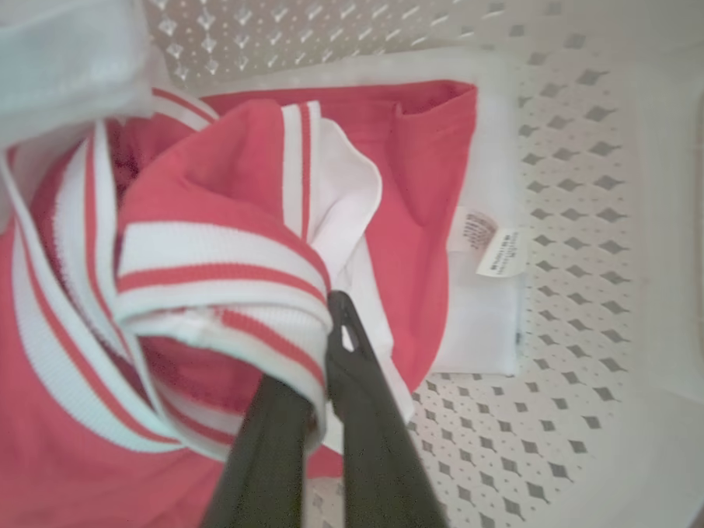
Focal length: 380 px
Input: quick one: x, y, z of the label from the camera in m? axes x right, y down, z forward.
Output: (0.083, 0.002, 0.186)
